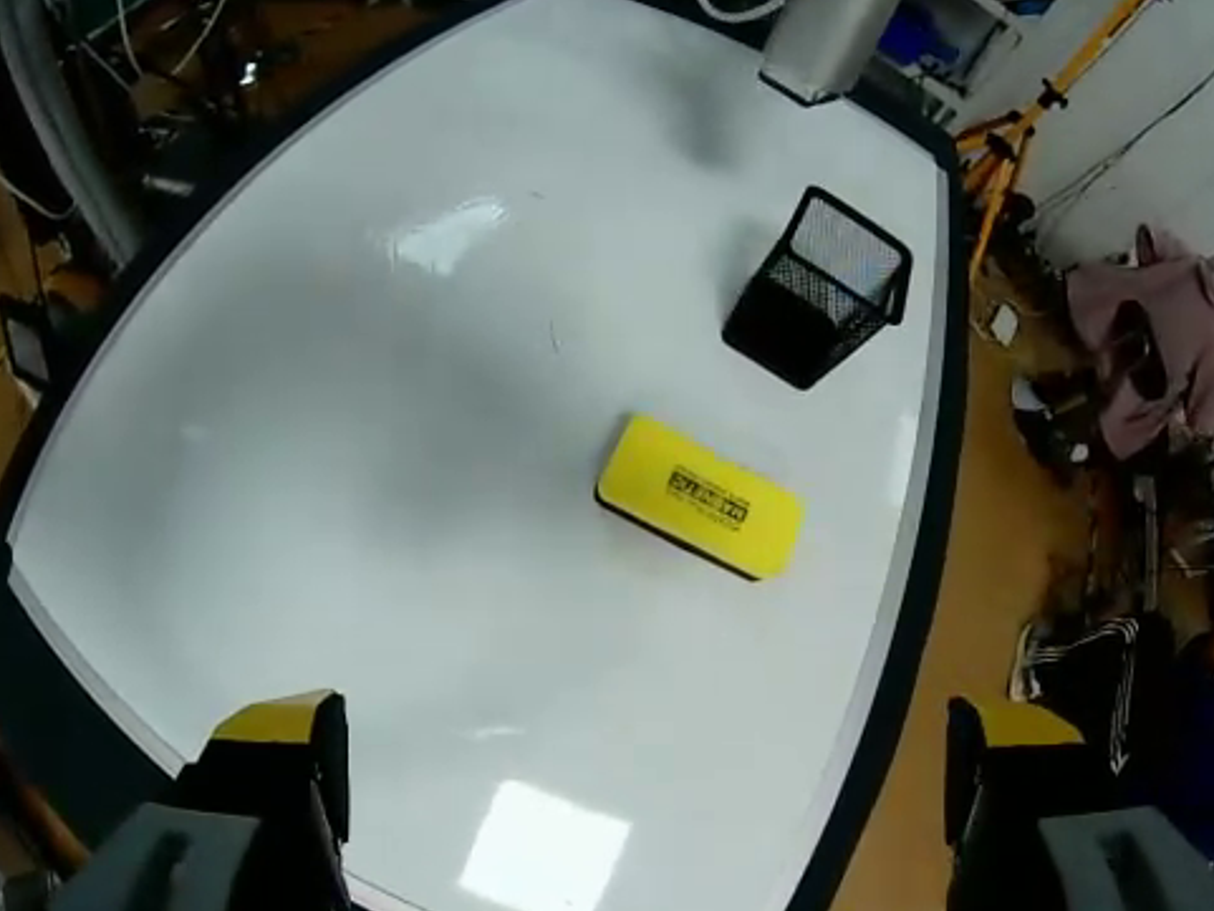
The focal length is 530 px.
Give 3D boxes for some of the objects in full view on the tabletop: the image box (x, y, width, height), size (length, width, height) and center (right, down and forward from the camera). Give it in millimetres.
black mesh pen holder: [722, 187, 189, 204]; [85, 83, 99]; [133, -101, 306] mm

